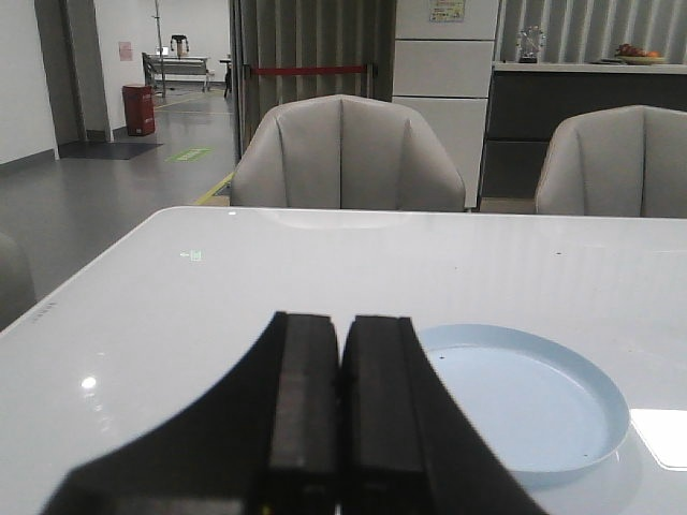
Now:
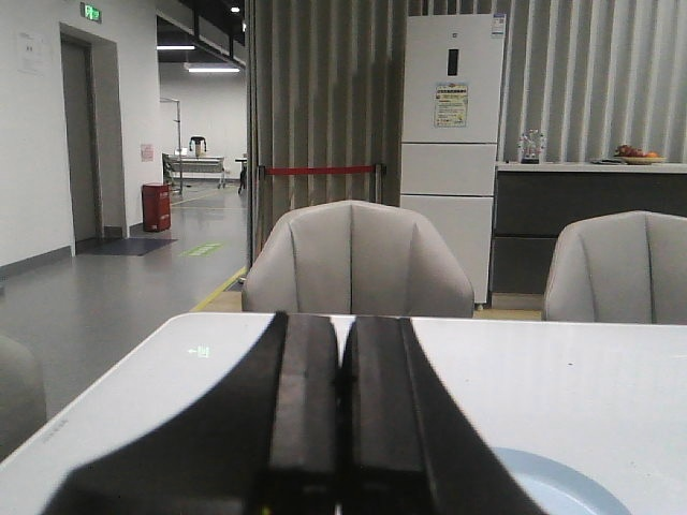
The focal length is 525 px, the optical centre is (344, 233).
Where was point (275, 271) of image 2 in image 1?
[263, 167]
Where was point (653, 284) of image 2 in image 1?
[645, 180]
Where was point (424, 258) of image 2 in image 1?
[416, 154]
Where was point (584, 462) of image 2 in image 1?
[567, 339]
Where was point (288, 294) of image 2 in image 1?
[276, 191]
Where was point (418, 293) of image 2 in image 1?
[408, 190]
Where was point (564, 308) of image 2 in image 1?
[554, 202]
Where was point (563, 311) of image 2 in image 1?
[553, 205]
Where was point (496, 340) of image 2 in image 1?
[485, 232]
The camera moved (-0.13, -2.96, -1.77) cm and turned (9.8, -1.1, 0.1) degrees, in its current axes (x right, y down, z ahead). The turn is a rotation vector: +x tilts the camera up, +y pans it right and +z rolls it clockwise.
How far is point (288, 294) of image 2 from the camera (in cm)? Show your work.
Match in image 1: (276, 191)
Lens distortion: small
Corrected for the turn = (276, 191) rotated by (-9.8, 1.1, -0.1) degrees = (286, 281)
Parallax in y = 281 - 294 = -13 px
Pixels from centre = 281 - 233 = 48 px
Depth = (focal length * move down - pixels from centre * move ahead) / parallax = (525 * (-2.96) - 48 * (-1.77)) / (-13) = (-1554 - (-84.96)) / (-13) = -1469.04 / (-13) = 113.0 cm
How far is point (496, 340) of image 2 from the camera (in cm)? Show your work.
Match in image 1: (485, 232)
Lens distortion: small
Corrected for the turn = (485, 232) rotated by (-9.8, 1.1, -0.1) degrees = (498, 323)
Parallax in y = 323 - 340 = -17 px
Pixels from centre = 323 - 233 = 90 px
Depth = (focal length * move down - pixels from centre * move ahead) / parallax = (525 * (-2.96) - 90 * (-1.77)) / (-17) = (-1554 - (-159.3)) / (-17) = -1394.7 / (-17) = 82.0 cm
